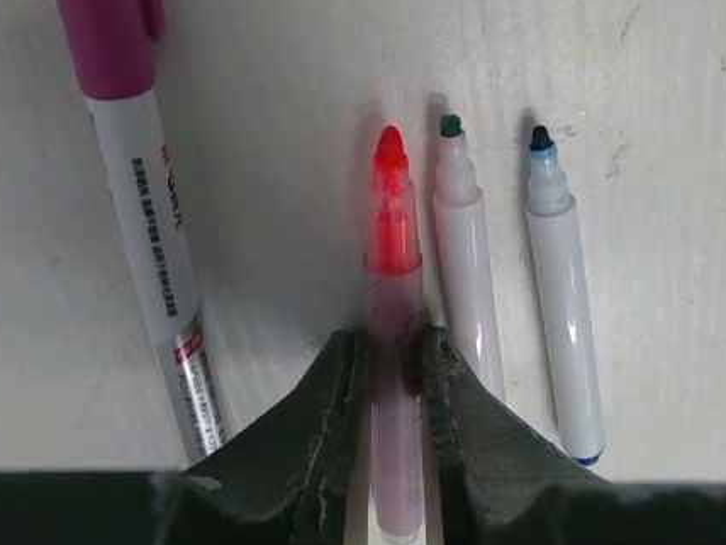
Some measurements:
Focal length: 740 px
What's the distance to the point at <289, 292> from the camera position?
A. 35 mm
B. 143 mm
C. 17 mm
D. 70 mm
B

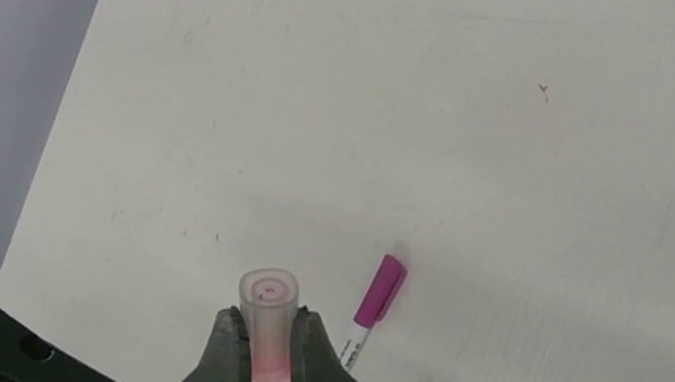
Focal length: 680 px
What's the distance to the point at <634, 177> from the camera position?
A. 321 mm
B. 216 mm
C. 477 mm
A

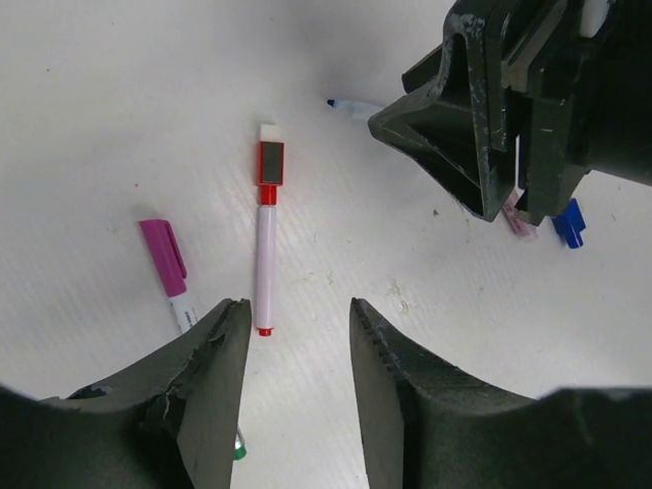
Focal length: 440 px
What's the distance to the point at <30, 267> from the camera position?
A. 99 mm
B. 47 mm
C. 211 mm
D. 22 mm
C

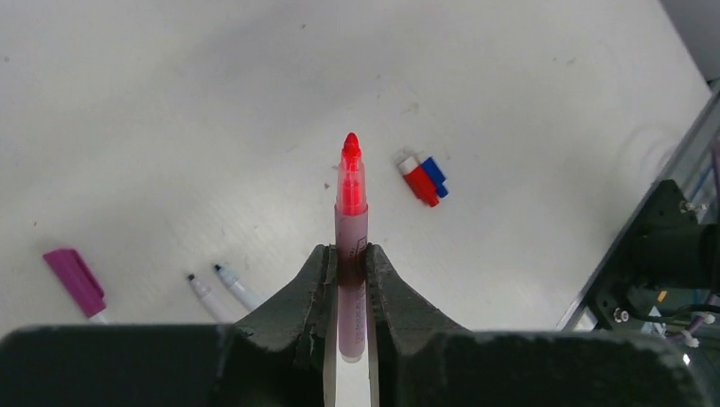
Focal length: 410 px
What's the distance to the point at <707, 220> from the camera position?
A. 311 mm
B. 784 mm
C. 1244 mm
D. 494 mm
D

